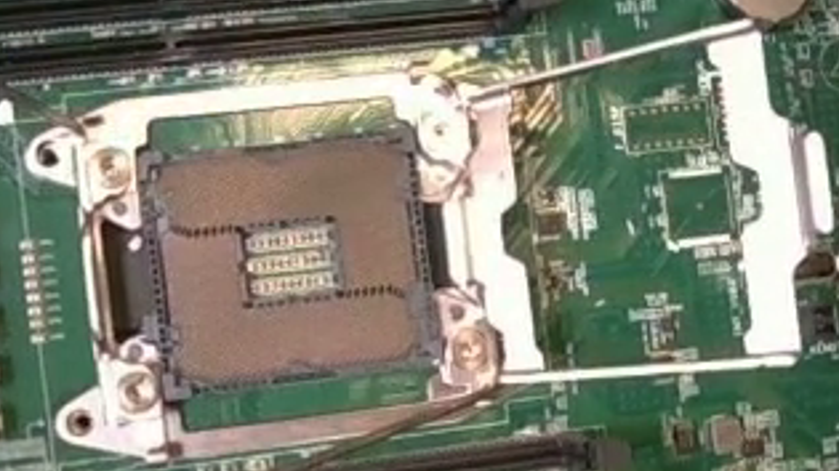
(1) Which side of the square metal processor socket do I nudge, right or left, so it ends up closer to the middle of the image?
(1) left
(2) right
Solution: (1) left
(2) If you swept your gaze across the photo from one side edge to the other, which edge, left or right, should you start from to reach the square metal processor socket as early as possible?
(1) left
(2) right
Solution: (1) left
